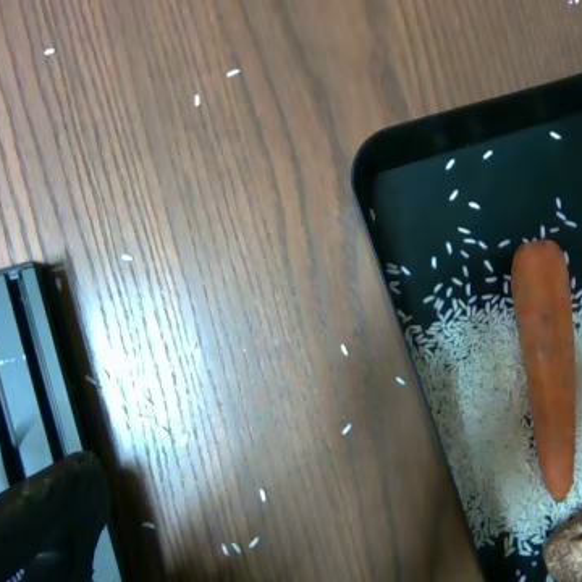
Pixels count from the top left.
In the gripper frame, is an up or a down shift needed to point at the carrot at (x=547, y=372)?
down

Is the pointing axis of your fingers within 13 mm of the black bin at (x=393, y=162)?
no

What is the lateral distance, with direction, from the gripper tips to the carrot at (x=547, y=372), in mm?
95 right

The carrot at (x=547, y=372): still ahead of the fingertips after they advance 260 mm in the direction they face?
no

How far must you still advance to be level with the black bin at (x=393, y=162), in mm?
205

